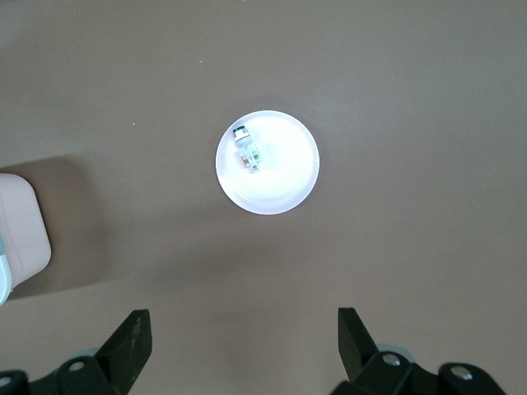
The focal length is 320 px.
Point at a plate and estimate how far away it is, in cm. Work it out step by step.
Pixel: (273, 189)
Edges: (267, 110), (267, 214)
Span in the image = 214 - 110 = 104 px
Real span ≈ 18.5 cm
Depth = focal length × real span / span in the image = 320 × 18.5 / 104 = 56.9 cm
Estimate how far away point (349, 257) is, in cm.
59.9
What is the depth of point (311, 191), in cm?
58.7
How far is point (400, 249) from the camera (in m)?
0.594
